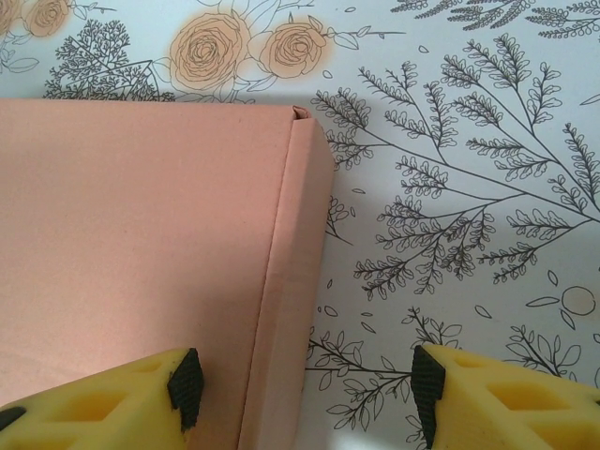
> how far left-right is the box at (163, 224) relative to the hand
left by 4 cm
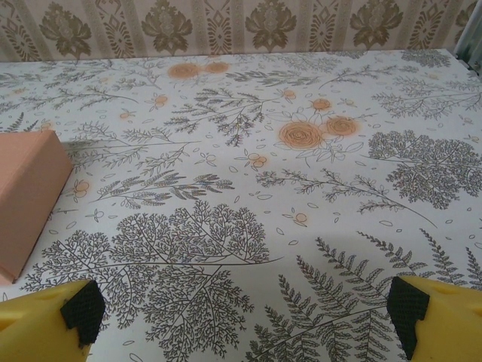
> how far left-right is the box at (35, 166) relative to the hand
left by 15 cm
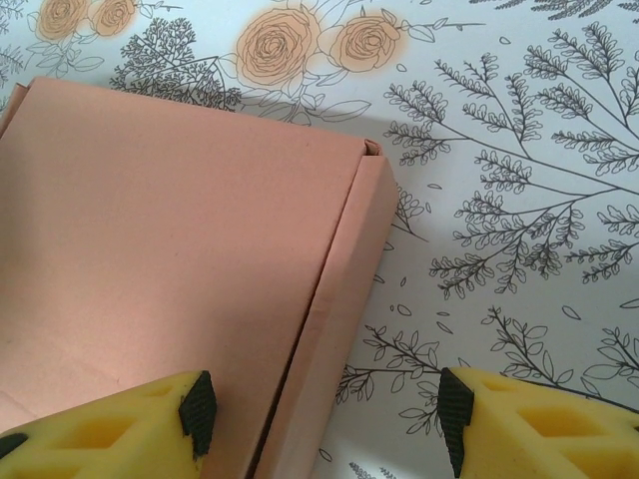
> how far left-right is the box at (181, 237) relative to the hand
left by 4 cm
